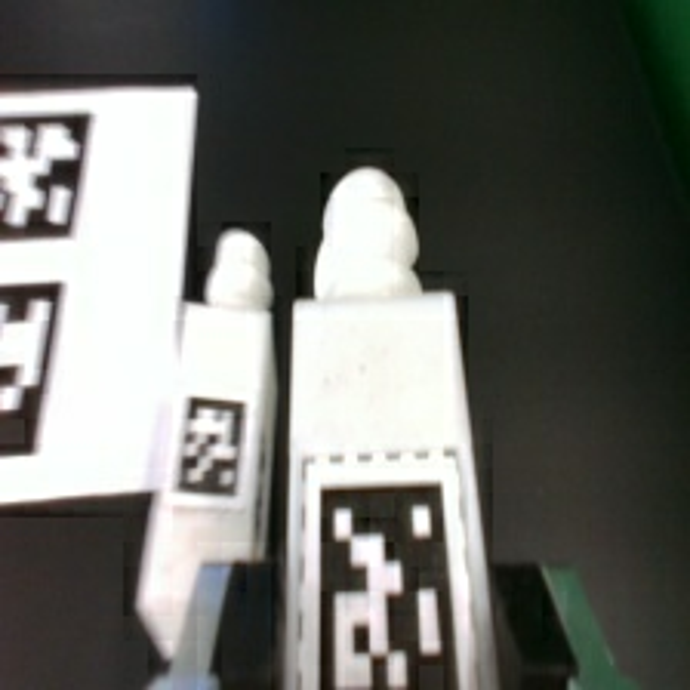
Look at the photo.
depth of the surface at (x=617, y=241) (centimetres): 24.6
the surface at (x=460, y=269) distance to camera (centimetres): 23.5
camera-to-surface at (x=260, y=482) distance (centimetres): 16.9
the surface at (x=66, y=565) camera range (centimetres): 17.7
the surface at (x=639, y=140) depth (centimetres): 27.3
the surface at (x=639, y=321) camera distance (centimetres): 23.0
the surface at (x=93, y=417) depth (from camera) (centimetres): 19.8
line length the surface at (x=93, y=417) to the surface at (x=66, y=565) (centimetres): 3.5
